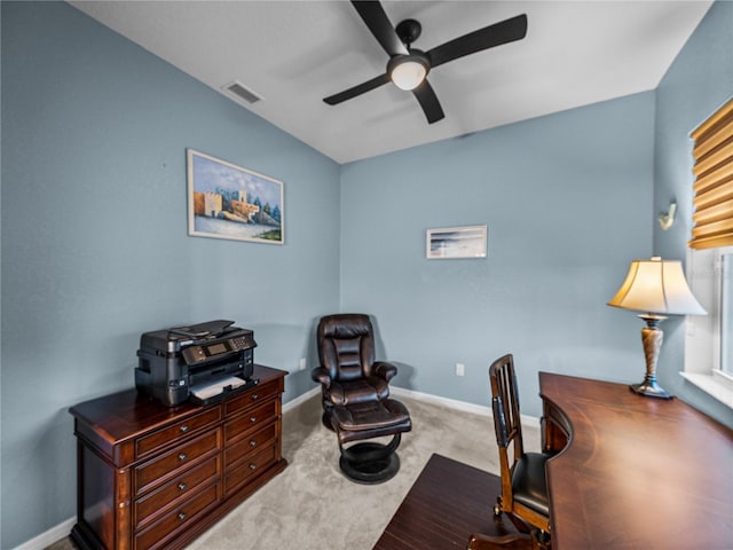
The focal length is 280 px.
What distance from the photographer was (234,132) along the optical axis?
2.46m

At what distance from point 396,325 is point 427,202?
1.49 meters

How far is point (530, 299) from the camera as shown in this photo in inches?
107

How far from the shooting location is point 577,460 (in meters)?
1.03

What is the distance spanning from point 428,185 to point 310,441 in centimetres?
283

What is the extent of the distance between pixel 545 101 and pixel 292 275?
9.34ft

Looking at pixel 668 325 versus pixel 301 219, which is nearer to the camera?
pixel 668 325

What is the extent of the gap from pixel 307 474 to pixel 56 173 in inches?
94.3

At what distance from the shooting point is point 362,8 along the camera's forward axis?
1302 mm

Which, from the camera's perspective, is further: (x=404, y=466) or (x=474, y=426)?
(x=474, y=426)

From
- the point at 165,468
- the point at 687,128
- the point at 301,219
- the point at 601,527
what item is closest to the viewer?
the point at 601,527

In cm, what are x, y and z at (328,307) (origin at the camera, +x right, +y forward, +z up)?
(-49, 360, -41)

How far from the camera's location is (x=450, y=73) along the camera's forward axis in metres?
2.12

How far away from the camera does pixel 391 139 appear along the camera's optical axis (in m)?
3.15

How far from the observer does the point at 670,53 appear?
6.23ft

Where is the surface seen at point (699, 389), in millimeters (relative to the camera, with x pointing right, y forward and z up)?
(1782, 1525, -610)

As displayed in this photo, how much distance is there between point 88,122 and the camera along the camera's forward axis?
165 cm

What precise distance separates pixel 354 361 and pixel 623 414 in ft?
6.72

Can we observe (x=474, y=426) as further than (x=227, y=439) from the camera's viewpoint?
Yes

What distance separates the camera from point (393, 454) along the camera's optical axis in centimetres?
227

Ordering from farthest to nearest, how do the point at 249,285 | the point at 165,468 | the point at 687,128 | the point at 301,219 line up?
the point at 301,219 → the point at 249,285 → the point at 687,128 → the point at 165,468

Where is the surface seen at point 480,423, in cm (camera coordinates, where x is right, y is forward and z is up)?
(110, 274, -143)

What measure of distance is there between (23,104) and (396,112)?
244cm
